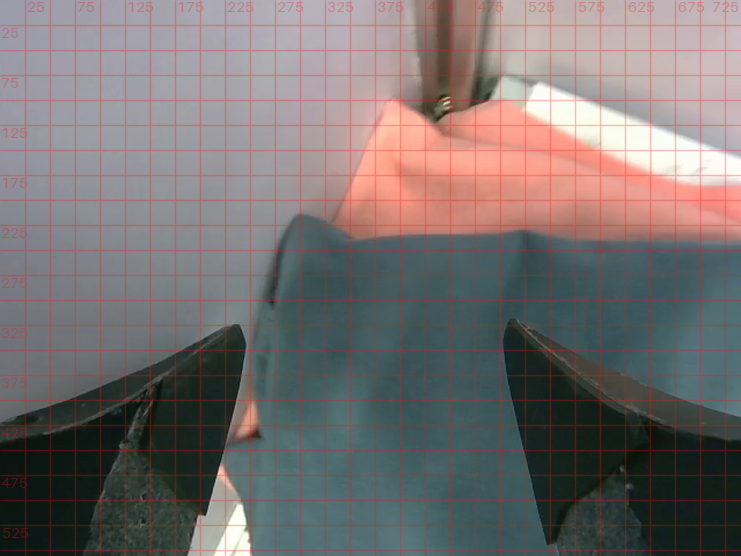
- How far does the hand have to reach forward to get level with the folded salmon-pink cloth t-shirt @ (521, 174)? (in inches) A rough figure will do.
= 4
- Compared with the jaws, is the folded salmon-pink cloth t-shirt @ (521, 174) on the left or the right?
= right
